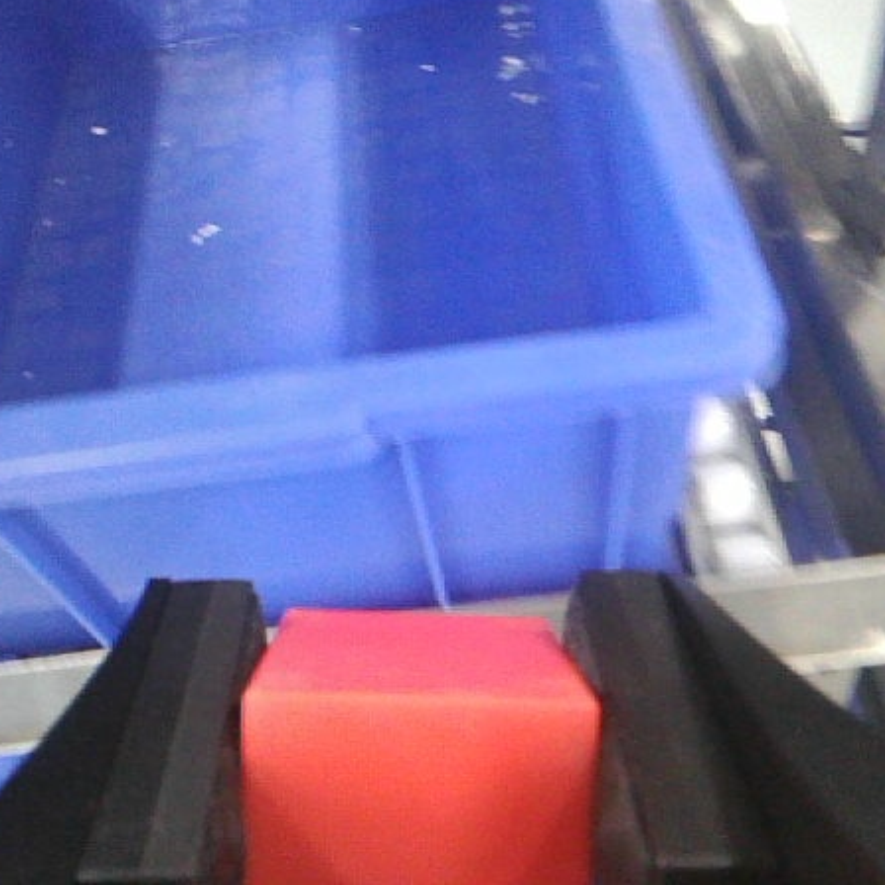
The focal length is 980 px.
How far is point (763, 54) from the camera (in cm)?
60.7
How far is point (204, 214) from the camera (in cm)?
58.2
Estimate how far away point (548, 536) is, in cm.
37.6
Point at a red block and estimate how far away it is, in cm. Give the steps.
Location: (417, 747)
Opposite edges: (241, 746), (599, 746)
Apparent size = 599 - 241 = 358 px
Actual size: about 3.1 cm
Distance from the camera = focal length * actual size / apparent size = 980 * 3.1 / 358 = 8.5 cm
